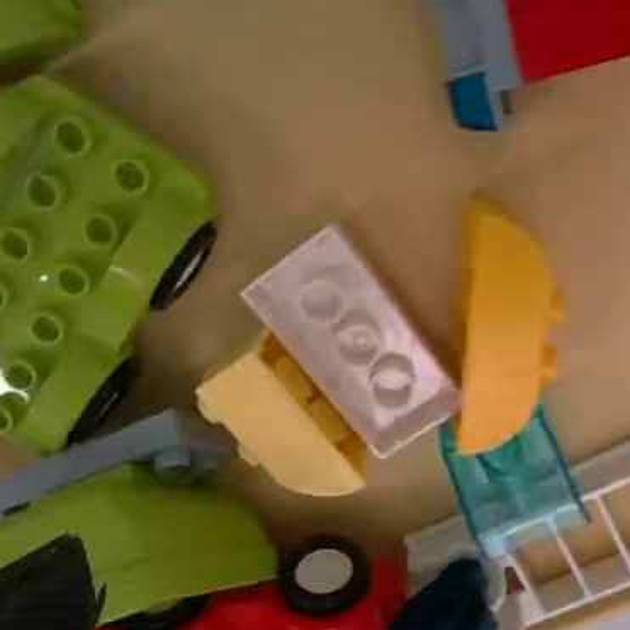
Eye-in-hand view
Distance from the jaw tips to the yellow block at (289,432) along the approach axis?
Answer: About 7.5 cm along the axis.
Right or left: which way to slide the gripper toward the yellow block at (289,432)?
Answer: My answer: left.
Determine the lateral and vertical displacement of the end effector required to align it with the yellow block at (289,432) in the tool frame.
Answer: Move the gripper 3.2 cm to the left and 2.8 cm down.
